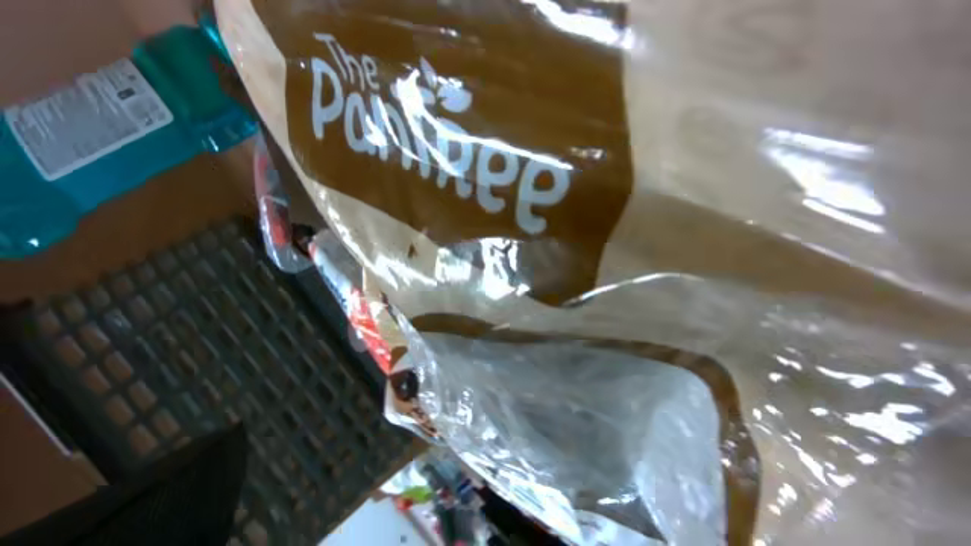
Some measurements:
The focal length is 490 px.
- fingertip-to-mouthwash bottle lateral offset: left 6.0 in
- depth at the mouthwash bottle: 8.7 in
